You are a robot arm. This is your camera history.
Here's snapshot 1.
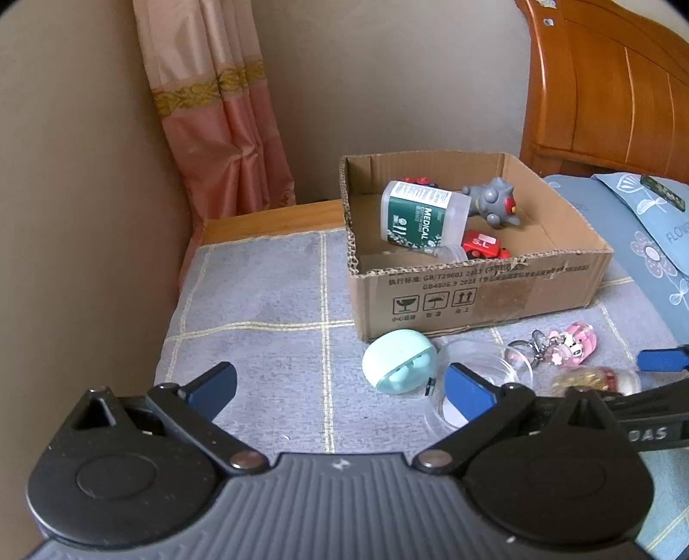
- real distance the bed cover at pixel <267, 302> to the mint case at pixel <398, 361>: 5.7 inches
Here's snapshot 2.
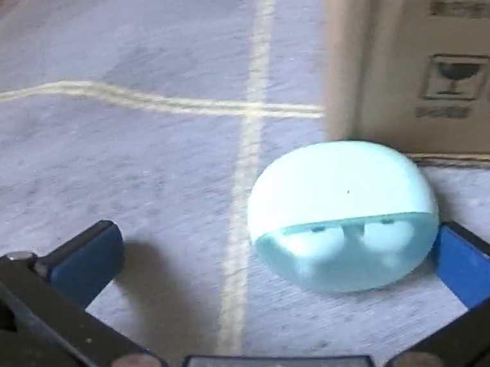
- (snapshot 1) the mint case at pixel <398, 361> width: 2.3 inches
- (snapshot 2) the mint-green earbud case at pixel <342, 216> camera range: 5.1 inches
